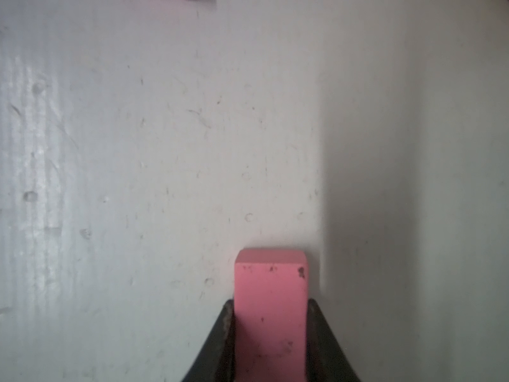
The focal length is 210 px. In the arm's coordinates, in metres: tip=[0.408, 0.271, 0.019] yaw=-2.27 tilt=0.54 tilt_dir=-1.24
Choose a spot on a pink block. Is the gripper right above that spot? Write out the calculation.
Pink block: at (270, 281)
Where the gripper would land: (271, 311)
Offset right in the picture ≈ -0.005 m
Offset up in the picture ≈ 0.018 m
Picture right, in the arm's axes = (cos(yaw), sin(yaw)) = (cos(-2.27), sin(-2.27)) = (-0.644, -0.765)
Picture up, in the arm's axes = (-sin(yaw), cos(yaw)) = (0.765, -0.644)
Move = offset right × picture right + offset up × picture up = -0.005 × (-0.644, -0.765) + 0.018 × (0.765, -0.644) = (0.017, -0.008) m
Goal = tip + move = (0.408, 0.271) + (0.017, -0.008) = (0.425, 0.263) m
Distance to move = √(0.017² + (-0.008)²) = 0.019 m
Lined up (within 0.02 m)? 0.019 < 0.02, so yes
